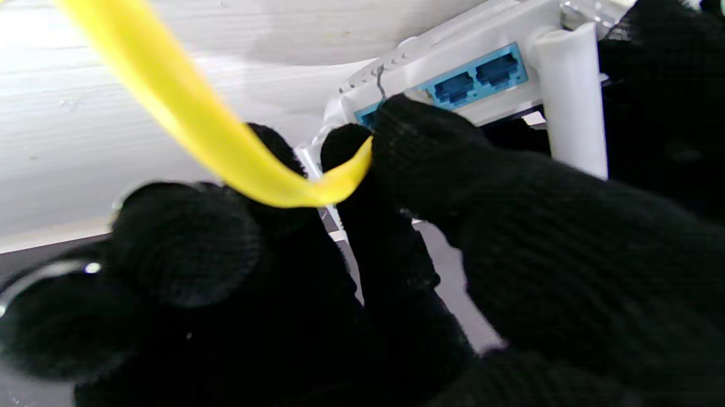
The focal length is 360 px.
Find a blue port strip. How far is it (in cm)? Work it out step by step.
Location: (497, 75)
Endpoints: (433, 99), (523, 61)
Size in pixels = sqrt((523 - 433)^2 + (99 - 61)^2) = 98 px
Actual size: about 3.0 cm
Distance from the camera = focal length * actual size / size in pixels = 360 * 3.0 / 98 = 11.0 cm
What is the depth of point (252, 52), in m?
0.19
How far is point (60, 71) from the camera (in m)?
0.16
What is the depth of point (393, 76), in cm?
12.8
